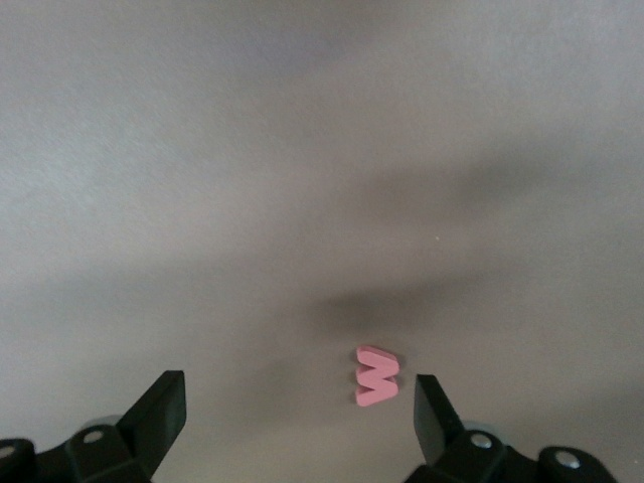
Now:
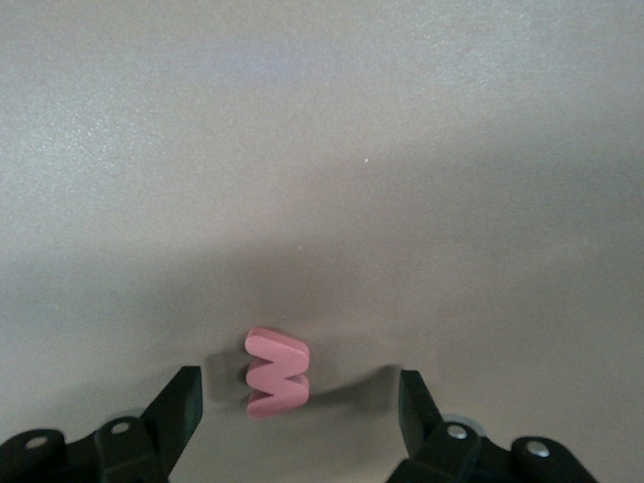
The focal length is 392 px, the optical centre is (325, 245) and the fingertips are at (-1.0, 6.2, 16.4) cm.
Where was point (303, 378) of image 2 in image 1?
[395, 379]
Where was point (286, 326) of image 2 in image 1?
[383, 344]
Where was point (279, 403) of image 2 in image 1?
[378, 395]
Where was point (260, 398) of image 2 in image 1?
[365, 392]
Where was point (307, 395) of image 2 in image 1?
[397, 390]
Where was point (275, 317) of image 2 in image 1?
[376, 338]
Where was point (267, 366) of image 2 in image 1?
[371, 371]
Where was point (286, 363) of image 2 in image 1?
[384, 369]
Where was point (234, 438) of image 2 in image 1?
[345, 419]
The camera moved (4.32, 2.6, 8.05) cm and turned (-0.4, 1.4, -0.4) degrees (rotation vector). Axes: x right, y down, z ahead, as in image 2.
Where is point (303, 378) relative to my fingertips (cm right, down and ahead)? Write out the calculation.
In image 1: (395, 379)
Lens distortion: small
Without the rotation = (395, 379) rotated by (0.4, -1.4, 0.4) degrees = (384, 376)
Parallax in x = 384 - 303 = 81 px
Pixels from centre = 384 - 325 = 59 px
Depth = (focal length * move right - pixels from centre * move ahead) / parallax = (392 * 4.32 - 59 * 8.05) / 81 = (1693.44 - 474.95) / 81 = 1218.49 / 81 = 15.0 cm
Right of the camera = (x - centre x) * depth / focal length = (303 - 325) * 15.0 / 392 = -0.8 cm
Down from the camera = (y - centre y) * depth / focal length = (378 - 245) * 15.0 / 392 = 5.1 cm
Offset = (right, down, depth) - fingertips = (-0.8, 5.1, 15.0) - (-1.0, 6.2, 16.4) = (0.2, -1.1, -1.4) cm
If I closed now, would that point be between the fingertips? maybe
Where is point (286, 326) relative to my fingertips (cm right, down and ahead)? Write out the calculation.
In image 1: (383, 344)
Lens distortion: small
Without the rotation = (383, 344) rotated by (0.4, -1.4, 0.4) degrees = (372, 341)
Parallax in x = 372 - 286 = 86 px
Pixels from centre = 372 - 325 = 47 px
Depth = (focal length * move right - pixels from centre * move ahead) / parallax = (392 * 4.32 - 47 * 8.05) / 86 = (1693.44 - 378.35) / 86 = 1315.09 / 86 = 15.3 cm
Right of the camera = (x - centre x) * depth / focal length = (286 - 325) * 15.3 / 392 = -1.5 cm
Down from the camera = (y - centre y) * depth / focal length = (326 - 245) * 15.3 / 392 = 3.2 cm
Offset = (right, down, depth) - fingertips = (-1.5, 3.2, 15.3) - (-1.0, 6.2, 16.4) = (-0.5, -3.0, -1.1) cm
If I closed now, would that point be between the fingertips? no
